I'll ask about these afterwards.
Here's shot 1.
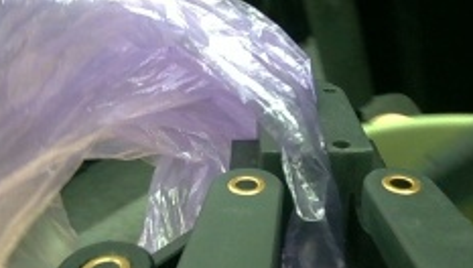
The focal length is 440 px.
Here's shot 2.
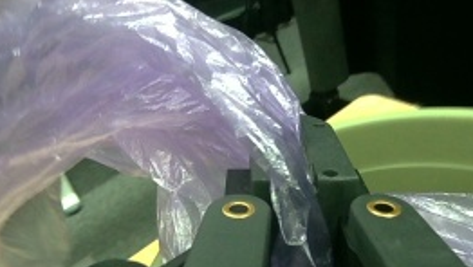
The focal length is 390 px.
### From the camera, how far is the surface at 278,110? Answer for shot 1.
97 mm.

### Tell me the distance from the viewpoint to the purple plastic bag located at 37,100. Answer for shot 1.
133 mm.

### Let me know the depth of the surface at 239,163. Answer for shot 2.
115 mm.

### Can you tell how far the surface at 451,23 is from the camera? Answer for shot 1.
1115 mm.

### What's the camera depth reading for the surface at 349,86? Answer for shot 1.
1499 mm.

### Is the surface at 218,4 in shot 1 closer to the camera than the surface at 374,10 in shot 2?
Yes.

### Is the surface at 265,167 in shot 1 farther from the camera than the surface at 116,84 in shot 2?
No.

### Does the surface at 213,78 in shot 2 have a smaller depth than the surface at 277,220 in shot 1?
No.

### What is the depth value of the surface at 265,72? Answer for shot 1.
110 mm.

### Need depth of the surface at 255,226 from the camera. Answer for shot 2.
71 mm.

